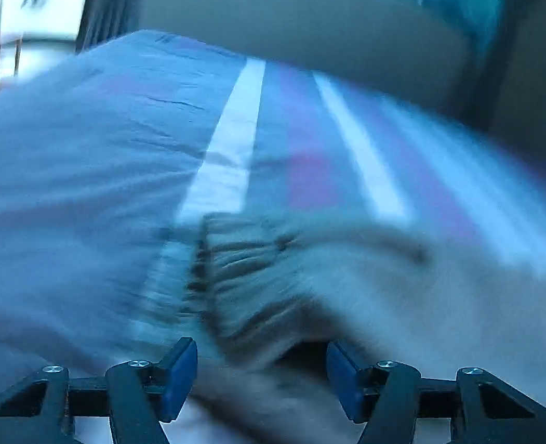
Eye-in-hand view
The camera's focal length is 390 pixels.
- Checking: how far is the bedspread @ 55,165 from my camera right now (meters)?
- About 0.311 m.
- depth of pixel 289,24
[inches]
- 62.8 in.
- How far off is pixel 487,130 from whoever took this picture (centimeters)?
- I'd estimate 178.9 cm.
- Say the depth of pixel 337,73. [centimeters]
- Maybe 170.9 cm.
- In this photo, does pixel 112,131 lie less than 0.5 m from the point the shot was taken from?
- yes
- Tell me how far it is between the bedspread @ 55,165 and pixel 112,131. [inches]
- Roughly 3.9 in in a straight line.
